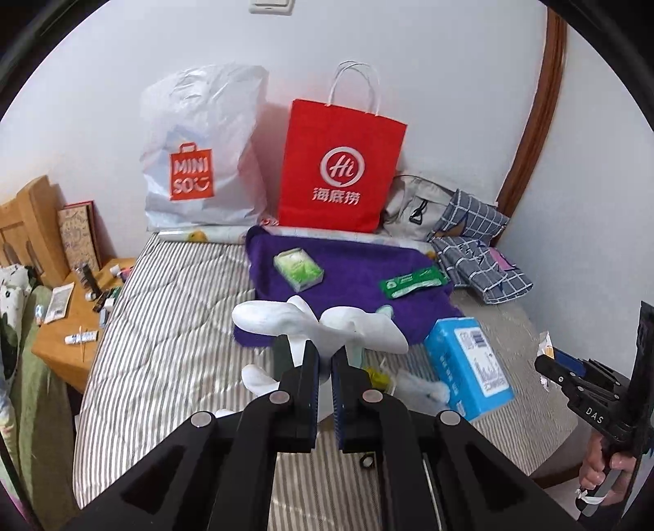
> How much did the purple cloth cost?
Can't tell from the photo.
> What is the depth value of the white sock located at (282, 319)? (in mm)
123
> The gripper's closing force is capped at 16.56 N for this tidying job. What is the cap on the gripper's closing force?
16.56 N
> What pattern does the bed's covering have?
It has narrow stripes.
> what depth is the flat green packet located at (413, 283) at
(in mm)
436
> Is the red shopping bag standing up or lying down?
It is standing upright against the wall.
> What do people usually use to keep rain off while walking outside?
An umbrella or raincoat
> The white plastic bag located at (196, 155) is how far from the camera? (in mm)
340
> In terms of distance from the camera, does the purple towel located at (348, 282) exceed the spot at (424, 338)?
Yes.
